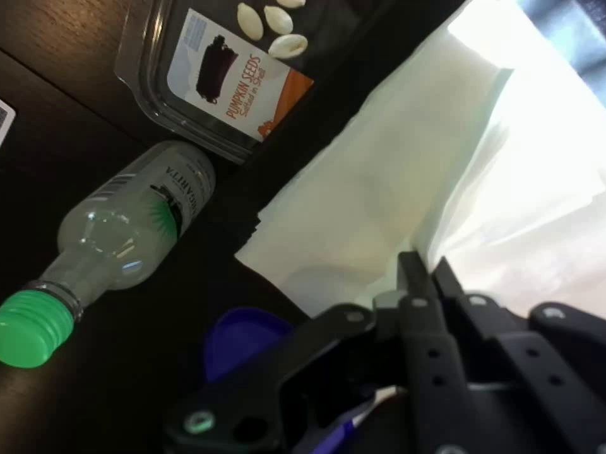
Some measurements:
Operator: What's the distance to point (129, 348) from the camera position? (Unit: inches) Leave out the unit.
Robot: 15.5
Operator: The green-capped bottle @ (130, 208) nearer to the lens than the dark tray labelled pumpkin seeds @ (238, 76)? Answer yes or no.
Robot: Yes.
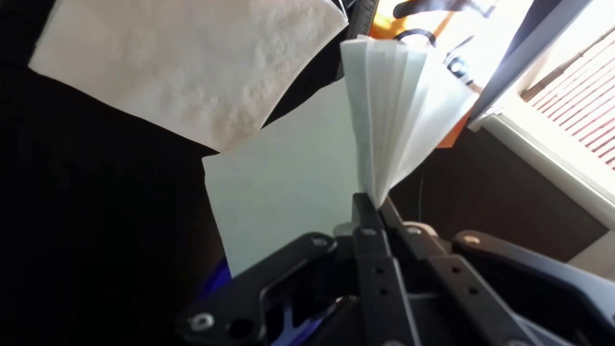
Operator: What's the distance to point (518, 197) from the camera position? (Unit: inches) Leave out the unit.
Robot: 35.2
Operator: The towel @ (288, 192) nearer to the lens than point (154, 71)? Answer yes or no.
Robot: Yes.
